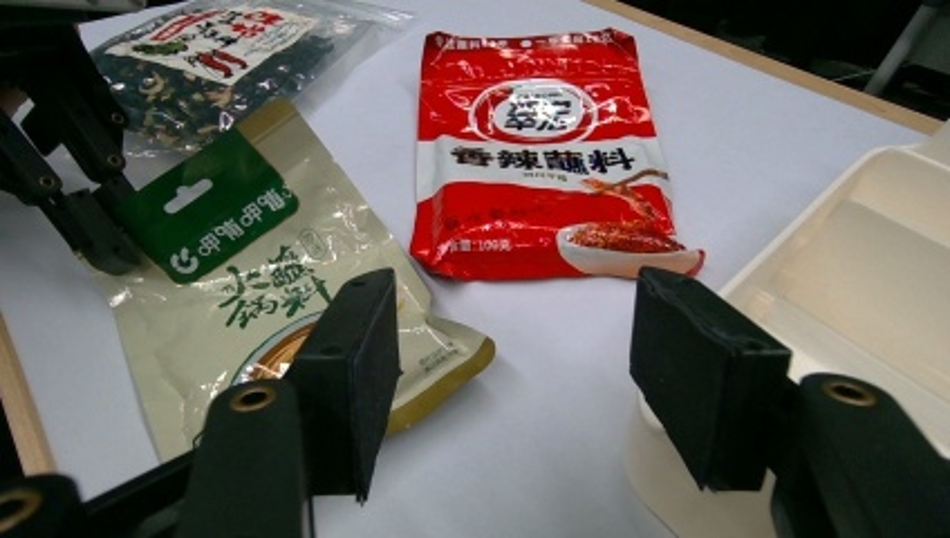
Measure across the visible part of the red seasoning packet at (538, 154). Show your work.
Real size: about 15.1 cm
Edge pixels: (418, 157), (660, 152)
Apparent size = sqrt((660 - 418)^2 + (157 - 152)^2) = 242 px
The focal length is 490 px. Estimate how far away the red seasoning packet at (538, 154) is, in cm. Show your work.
Distance = focal length * real size / apparent size = 490 * 15.1 / 242 = 30.6 cm
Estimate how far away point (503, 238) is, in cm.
23.8
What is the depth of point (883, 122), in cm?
34.6
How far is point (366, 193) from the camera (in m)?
0.29
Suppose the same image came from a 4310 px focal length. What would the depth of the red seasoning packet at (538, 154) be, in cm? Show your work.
Distance = focal length * real size / apparent size = 4310 * 15.1 / 242 = 268.9 cm
